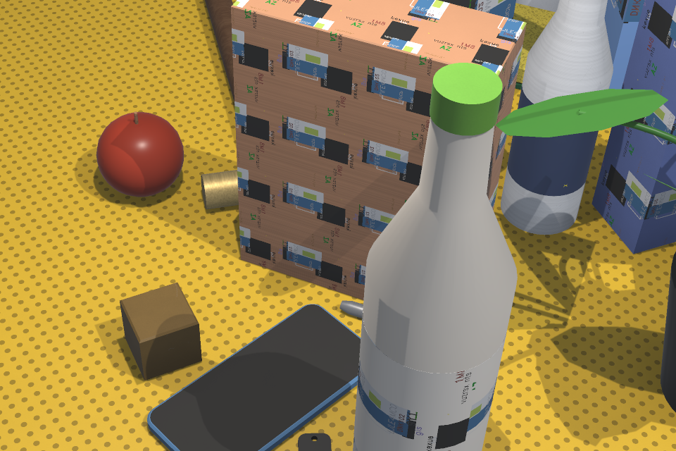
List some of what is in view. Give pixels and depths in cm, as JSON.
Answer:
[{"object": "cube", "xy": [161, 330], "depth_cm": 71.1}, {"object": "bottle", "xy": [439, 287], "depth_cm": 52.2}]

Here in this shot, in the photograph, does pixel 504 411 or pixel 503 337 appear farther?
pixel 504 411

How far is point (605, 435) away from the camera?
713 mm

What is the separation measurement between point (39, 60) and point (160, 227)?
0.816ft

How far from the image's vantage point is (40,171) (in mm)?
880

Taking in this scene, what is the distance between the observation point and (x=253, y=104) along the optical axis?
2.329 ft

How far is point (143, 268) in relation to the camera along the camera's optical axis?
0.81 metres

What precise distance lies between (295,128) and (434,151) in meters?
0.23

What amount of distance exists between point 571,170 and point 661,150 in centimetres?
6.7

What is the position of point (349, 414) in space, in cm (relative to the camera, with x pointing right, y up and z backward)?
(0.8, -12.2, -71.9)

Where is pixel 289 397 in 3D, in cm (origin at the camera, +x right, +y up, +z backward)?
(-3.2, -11.1, -71.7)

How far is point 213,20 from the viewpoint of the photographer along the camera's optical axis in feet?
3.31

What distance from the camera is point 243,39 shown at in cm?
67.8

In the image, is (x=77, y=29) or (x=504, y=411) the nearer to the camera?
(x=504, y=411)

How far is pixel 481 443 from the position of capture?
0.63 m

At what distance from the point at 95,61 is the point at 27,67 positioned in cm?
5.9

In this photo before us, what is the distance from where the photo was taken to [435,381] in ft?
1.83

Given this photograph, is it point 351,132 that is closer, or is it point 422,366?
point 422,366
